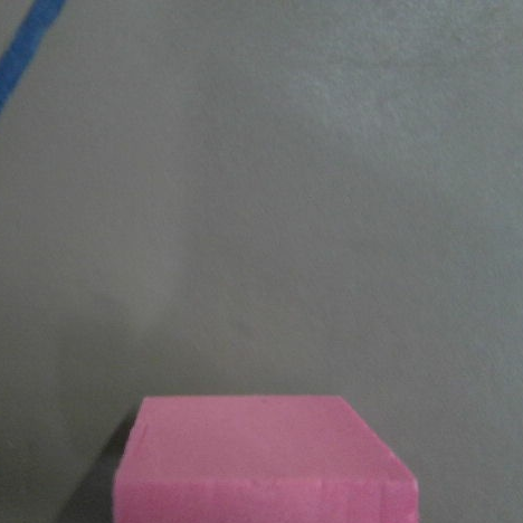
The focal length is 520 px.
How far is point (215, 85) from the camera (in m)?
0.20
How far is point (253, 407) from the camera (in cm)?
15.6
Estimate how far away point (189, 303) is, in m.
0.20
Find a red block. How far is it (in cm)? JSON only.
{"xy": [266, 471], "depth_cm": 11.5}
